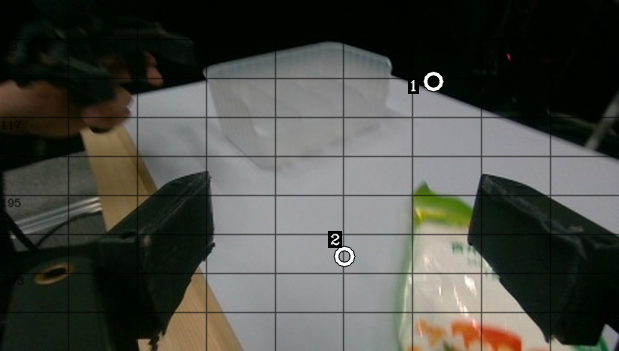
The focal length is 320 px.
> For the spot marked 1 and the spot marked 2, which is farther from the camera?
The spot marked 1 is further away.
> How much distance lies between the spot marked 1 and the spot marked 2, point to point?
Best guess: 1601 millimetres.
